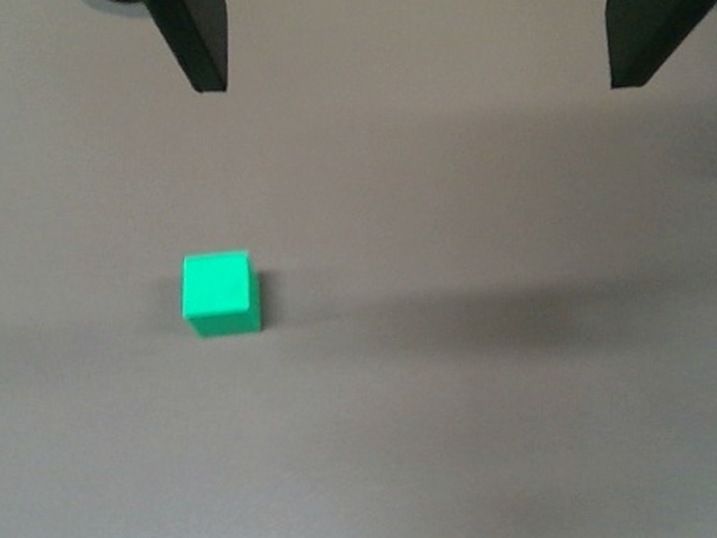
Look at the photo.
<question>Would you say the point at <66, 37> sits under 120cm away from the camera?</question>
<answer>Yes</answer>
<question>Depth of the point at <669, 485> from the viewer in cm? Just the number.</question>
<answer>32.3</answer>
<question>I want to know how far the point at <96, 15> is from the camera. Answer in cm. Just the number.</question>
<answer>49.2</answer>
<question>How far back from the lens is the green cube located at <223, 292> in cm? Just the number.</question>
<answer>34.7</answer>
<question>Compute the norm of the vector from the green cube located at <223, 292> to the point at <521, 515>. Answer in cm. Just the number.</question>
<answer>19.3</answer>
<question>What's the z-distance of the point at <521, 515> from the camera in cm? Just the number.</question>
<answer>32.0</answer>
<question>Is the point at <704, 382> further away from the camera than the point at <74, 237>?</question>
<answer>No</answer>
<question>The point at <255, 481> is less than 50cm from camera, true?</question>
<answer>Yes</answer>
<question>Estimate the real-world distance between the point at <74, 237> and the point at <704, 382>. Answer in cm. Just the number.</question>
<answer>38.0</answer>
